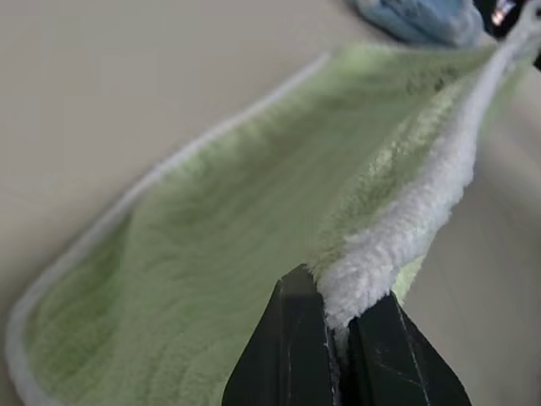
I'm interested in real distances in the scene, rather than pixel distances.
Query: Please give distance of the spot at (56, 218) from the spot at (357, 285). Reply in plain English.
Result: Roughly 7.0 inches.
Query: Need depth of the spot at (29, 317) from the camera. Reply in plain English.
Result: That's 7.1 inches.
Query: From the camera's point of view, is the spot at (357, 285) or the spot at (452, 11) farther away? Reply in plain English.
Result: The spot at (452, 11) is the farther one.
